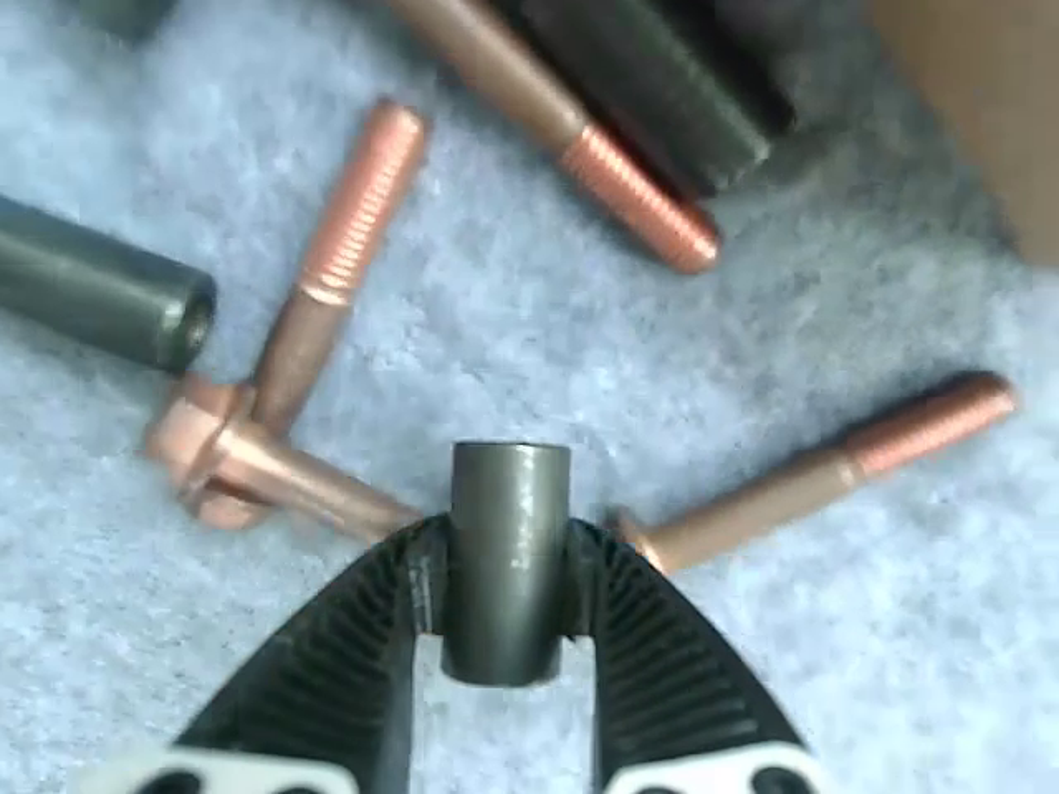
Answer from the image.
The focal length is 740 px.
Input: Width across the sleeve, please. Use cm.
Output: 1.7
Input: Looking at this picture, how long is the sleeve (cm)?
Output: 3.7
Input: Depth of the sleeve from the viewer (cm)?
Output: 10.9
